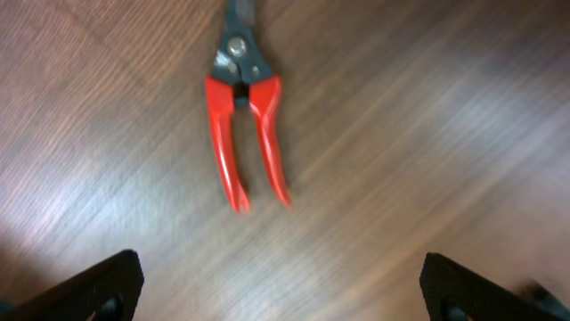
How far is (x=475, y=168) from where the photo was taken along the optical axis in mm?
228

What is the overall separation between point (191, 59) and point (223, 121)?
0.049 m

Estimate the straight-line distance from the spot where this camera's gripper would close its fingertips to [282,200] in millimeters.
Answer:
133

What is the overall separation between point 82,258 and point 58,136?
10.5 centimetres

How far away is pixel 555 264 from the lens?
258 mm

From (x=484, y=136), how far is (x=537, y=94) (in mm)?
47

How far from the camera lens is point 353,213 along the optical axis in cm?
23.7

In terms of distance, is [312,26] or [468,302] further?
[312,26]

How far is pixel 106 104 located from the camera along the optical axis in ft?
0.676

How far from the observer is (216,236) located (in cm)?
24.0

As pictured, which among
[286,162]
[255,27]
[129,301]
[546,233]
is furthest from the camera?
[546,233]

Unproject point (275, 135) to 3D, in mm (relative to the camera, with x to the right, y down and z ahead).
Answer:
(-5, -17, 208)

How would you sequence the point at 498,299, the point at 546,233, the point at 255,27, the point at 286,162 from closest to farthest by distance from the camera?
the point at 498,299 < the point at 255,27 < the point at 286,162 < the point at 546,233

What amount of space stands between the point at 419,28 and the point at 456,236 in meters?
0.173

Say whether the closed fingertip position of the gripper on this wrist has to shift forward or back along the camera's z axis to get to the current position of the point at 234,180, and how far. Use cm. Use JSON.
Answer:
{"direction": "forward", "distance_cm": 11.9}

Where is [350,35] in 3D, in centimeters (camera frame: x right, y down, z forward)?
(4.7, -8.5, 19.7)

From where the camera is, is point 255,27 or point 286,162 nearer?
point 255,27

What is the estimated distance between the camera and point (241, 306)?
0.858 feet

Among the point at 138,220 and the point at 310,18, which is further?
the point at 138,220

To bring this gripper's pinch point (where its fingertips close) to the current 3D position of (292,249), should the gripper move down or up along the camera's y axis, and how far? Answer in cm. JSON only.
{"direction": "down", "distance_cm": 4.1}

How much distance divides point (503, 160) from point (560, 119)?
49 millimetres

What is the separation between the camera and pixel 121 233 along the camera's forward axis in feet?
0.776

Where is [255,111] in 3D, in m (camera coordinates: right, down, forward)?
(-0.018, -0.033, 0.195)

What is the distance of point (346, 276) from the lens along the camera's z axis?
0.255m

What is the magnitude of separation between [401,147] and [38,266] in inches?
12.42

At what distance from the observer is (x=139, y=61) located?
199 millimetres

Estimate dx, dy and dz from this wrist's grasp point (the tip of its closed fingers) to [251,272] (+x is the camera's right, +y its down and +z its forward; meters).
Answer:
(-0.027, 0.063, 0.156)
